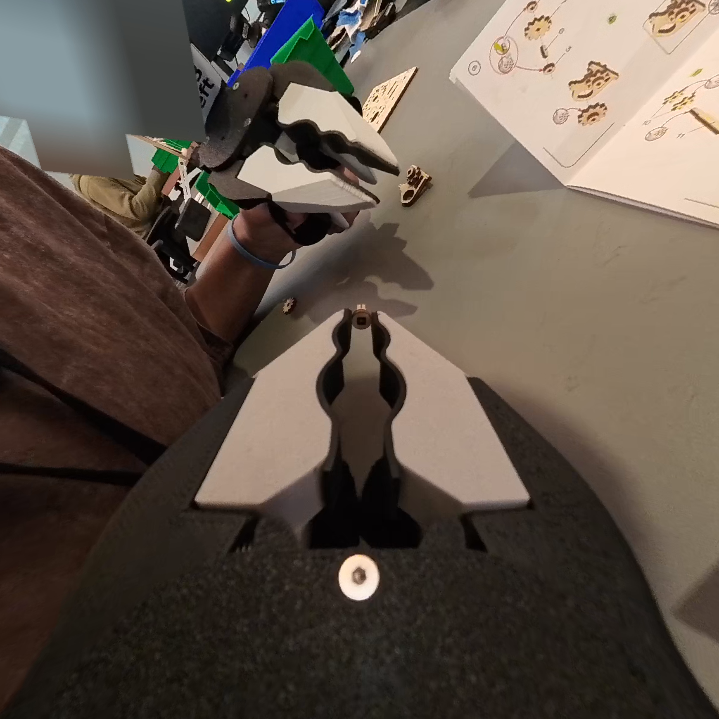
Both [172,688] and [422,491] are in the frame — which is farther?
[422,491]

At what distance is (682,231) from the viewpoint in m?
0.13

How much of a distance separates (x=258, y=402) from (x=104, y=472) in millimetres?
193

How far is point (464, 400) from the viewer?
0.09 meters

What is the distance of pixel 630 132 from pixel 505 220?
0.07 metres

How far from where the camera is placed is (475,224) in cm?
21.9

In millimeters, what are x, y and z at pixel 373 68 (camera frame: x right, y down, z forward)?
(21, -453, 502)

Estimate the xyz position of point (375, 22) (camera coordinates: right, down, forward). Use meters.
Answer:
(0.027, -0.574, 0.545)

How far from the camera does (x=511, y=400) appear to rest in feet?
0.52

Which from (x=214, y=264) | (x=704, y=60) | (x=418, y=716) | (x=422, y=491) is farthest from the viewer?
(x=214, y=264)

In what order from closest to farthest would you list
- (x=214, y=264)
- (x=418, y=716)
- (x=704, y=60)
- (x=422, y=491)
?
(x=418, y=716), (x=422, y=491), (x=704, y=60), (x=214, y=264)

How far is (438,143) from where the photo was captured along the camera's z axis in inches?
11.41

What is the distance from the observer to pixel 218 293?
1.209 ft

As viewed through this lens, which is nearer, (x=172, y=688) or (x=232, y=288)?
(x=172, y=688)

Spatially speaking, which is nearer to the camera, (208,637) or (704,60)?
(208,637)

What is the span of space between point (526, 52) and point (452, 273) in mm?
118

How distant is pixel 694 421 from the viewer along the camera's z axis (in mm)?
111

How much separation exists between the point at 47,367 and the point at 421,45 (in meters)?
0.52

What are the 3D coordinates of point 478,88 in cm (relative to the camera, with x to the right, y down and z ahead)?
(6.4, -14.7, 17.4)

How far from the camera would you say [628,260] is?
14.4 centimetres

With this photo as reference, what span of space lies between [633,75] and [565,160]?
0.05m

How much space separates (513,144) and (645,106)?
7.4 centimetres

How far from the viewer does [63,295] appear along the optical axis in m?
0.24
